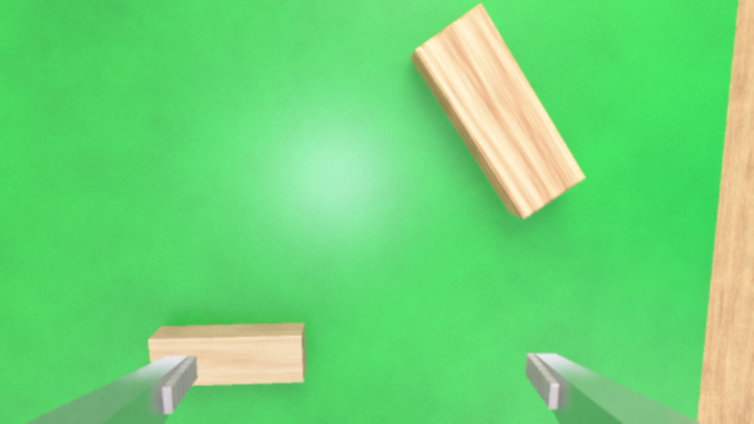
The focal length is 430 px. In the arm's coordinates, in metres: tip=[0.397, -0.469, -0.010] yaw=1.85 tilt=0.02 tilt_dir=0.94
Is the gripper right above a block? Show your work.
Block: pixel (237, 351)
Where the gripper would land: (361, 292)
Offset right in the picture ≈ -0.054 m
Offset up in the picture ≈ -0.021 m
Picture right, in the arm's axes = (cos(yaw), sin(yaw)) = (cos(1.85), sin(1.85)) = (-0.276, 0.961)
Picture up, in the arm's axes = (-sin(yaw), cos(yaw)) = (-0.961, -0.276)
Move = offset right × picture right + offset up × picture up = -0.054 × (-0.276, 0.961) + (-0.021) × (-0.961, -0.276) = (0.035, -0.046) m
Target = tip + move = (0.397, -0.469) + (0.035, -0.046) = (0.432, -0.515) m
Length of the move = √(0.035² + (-0.046)²) = 0.058 m
Lined up (within 0.02 m)? 0.058 ≥ 0.02, so no
